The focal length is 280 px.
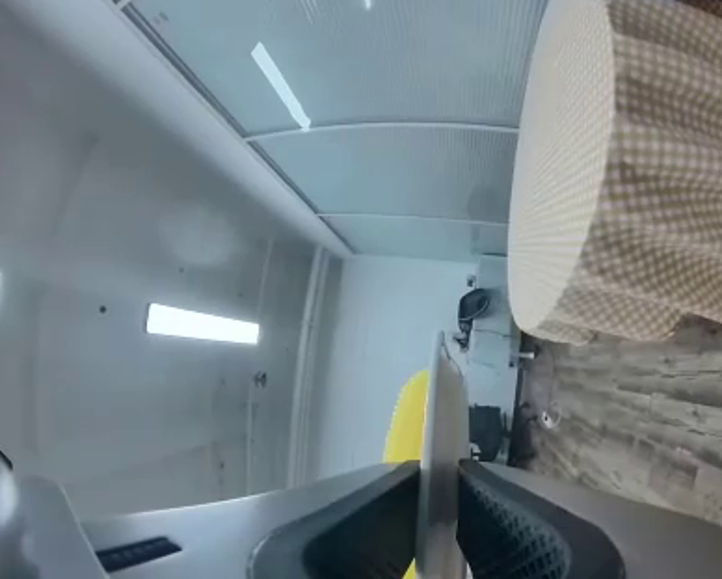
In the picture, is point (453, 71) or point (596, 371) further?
point (596, 371)

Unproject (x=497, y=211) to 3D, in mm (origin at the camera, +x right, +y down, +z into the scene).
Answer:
(1053, -653, 2041)

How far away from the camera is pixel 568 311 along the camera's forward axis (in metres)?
0.436

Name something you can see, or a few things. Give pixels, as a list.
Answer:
- corn (399, 427)
- plate (443, 490)

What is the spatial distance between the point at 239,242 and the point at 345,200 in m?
1.630

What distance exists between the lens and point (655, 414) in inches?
26.72

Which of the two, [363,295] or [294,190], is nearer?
[294,190]

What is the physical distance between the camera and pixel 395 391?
337.3cm

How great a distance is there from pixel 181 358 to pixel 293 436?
1.546 meters

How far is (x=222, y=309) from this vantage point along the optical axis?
3328mm

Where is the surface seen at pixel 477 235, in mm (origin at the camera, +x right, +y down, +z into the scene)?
(1088, -543, 2536)

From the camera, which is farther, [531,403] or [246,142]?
[531,403]

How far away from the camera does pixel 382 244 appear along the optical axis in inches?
130.73

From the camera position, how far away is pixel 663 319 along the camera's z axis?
0.336 m

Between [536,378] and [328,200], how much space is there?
2659 millimetres

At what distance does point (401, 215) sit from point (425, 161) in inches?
31.85

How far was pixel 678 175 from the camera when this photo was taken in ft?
0.724

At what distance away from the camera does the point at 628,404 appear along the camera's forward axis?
0.887 meters
